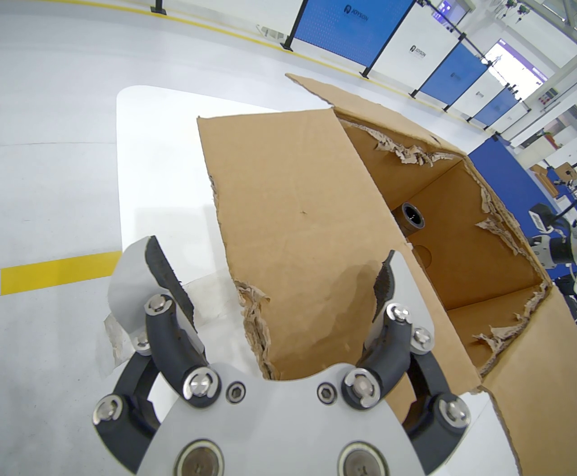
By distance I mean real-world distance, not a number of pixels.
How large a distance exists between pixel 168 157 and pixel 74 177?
3.170 feet

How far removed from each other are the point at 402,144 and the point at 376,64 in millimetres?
4086

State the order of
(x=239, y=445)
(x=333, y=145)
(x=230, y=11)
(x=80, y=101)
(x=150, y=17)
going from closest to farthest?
(x=239, y=445), (x=333, y=145), (x=80, y=101), (x=150, y=17), (x=230, y=11)

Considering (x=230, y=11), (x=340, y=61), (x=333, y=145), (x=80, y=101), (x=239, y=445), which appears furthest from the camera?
(x=340, y=61)

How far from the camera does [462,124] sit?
4.401 metres

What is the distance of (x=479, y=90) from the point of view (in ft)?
12.997

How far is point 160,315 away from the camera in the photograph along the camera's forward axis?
0.075m

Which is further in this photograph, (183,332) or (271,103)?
(271,103)

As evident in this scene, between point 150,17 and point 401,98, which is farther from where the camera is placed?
point 401,98

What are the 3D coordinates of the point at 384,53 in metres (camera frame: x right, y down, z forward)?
(1.547, -2.799, 3.005)

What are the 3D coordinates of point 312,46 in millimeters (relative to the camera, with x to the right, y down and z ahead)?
(417, -2522, 2643)

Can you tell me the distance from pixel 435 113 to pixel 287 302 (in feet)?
18.088

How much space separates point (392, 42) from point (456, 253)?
4059 millimetres

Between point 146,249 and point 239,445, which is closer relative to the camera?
point 239,445

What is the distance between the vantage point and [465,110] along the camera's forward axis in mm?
4355

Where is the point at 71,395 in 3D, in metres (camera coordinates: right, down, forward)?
(-0.629, 0.459, 0.589)

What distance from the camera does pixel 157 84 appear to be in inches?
53.24

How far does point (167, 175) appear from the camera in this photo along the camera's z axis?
279 millimetres

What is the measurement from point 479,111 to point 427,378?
22.354 ft

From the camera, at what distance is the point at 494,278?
31.2 cm

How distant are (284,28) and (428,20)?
7.165 feet

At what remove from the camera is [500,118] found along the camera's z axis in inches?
184.69

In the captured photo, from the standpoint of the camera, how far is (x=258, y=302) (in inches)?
4.25
